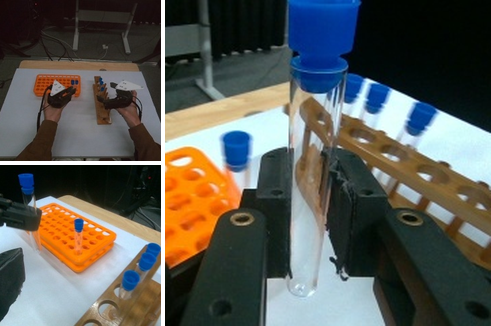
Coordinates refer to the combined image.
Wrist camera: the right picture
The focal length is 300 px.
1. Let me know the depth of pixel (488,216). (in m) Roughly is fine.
Maybe 0.20 m.
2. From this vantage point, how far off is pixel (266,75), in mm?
Estimated at 2094 mm.
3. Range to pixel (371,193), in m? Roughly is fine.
Its depth is about 0.08 m.
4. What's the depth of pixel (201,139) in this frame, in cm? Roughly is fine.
34 cm.
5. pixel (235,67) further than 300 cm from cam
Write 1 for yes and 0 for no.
0
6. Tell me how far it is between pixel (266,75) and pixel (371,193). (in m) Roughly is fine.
2.16 m or so.
